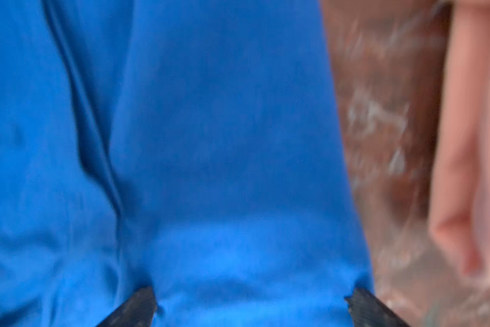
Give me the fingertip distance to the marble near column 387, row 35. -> about 11.0 cm
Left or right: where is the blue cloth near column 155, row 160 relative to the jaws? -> left
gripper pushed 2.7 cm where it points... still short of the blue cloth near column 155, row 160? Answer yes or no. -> no
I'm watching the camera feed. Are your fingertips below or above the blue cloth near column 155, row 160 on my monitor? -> below
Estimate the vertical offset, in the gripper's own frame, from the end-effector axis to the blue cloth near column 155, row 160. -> up: 5.7 cm
